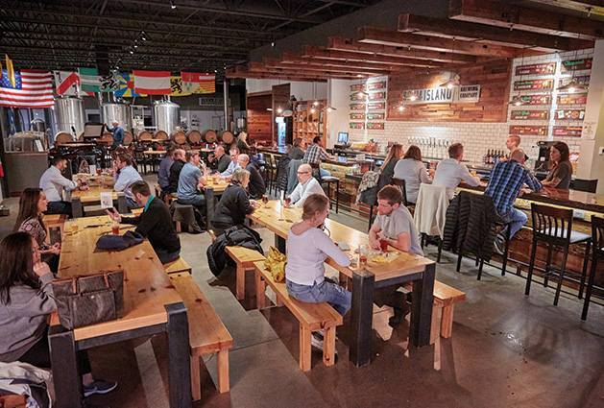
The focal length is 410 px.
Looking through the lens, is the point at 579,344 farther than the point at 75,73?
No

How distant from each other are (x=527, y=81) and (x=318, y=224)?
7.32 metres

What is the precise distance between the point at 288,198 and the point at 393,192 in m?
2.02

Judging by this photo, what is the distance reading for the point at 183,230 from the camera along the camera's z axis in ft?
24.1

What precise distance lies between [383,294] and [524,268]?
2823 millimetres

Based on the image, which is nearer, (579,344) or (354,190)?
(579,344)

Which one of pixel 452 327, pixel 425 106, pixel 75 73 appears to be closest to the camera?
pixel 452 327

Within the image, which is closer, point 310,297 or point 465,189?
point 310,297

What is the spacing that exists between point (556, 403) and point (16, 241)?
148 inches

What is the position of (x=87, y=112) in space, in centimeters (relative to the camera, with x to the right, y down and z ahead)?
(-1261, -537, 2430)

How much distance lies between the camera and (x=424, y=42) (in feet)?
24.1

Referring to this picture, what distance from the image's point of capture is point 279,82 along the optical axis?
58.1 feet

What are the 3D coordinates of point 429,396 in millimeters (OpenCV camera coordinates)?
(923, 1389, 2984)

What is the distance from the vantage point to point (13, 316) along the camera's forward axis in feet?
8.20

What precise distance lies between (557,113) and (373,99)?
5.91 metres

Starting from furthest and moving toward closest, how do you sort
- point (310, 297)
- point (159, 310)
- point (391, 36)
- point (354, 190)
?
point (354, 190), point (391, 36), point (310, 297), point (159, 310)

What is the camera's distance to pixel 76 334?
2.32 metres

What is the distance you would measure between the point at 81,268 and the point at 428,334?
9.48 ft

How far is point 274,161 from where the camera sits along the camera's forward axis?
11.6 metres

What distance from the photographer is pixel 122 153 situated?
22.2 feet

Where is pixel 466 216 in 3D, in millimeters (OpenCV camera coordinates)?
(2109, 160, 5301)

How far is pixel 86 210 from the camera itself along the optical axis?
8219 mm

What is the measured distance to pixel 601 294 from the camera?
14.5ft
